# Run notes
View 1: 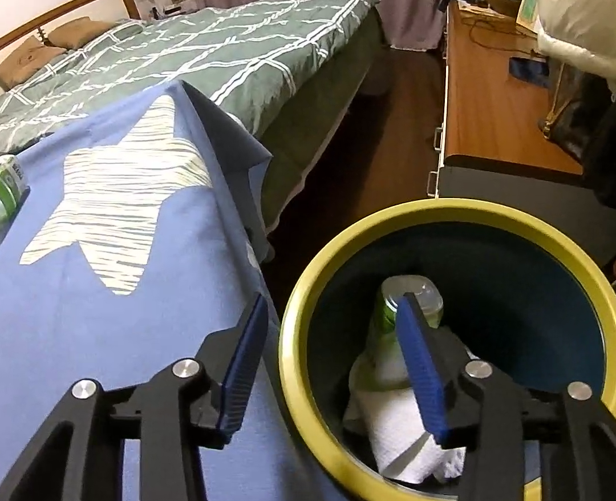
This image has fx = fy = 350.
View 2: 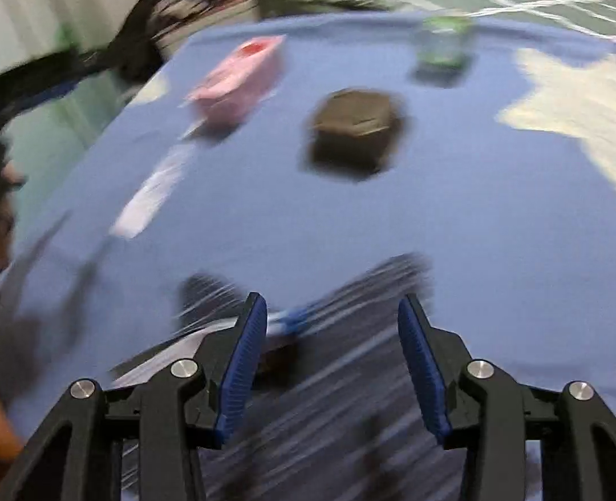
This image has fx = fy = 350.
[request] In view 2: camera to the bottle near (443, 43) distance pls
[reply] Estimated at 275 mm.
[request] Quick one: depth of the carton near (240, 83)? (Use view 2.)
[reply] About 295 mm.
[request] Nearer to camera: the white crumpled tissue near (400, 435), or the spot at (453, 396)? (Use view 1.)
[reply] I'd say the spot at (453, 396).
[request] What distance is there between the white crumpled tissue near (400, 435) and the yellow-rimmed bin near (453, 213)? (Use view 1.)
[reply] approx 189 mm
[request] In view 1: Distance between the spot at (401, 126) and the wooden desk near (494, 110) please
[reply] About 1160 mm, straight-line.
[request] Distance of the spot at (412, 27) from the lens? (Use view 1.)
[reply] Approximately 2222 mm.
